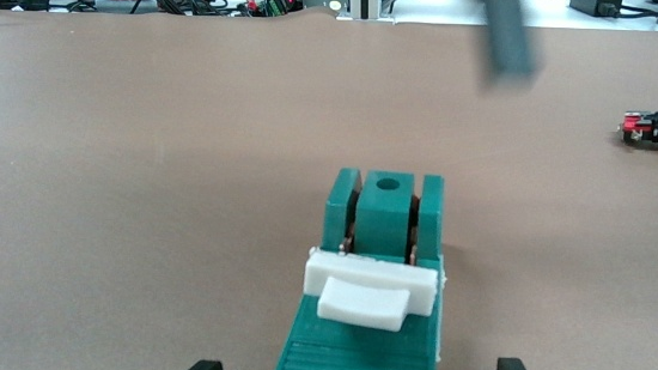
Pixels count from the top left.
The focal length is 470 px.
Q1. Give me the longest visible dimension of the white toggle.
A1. Around 3.7 cm

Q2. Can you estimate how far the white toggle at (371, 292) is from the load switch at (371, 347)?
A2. Around 1.6 cm

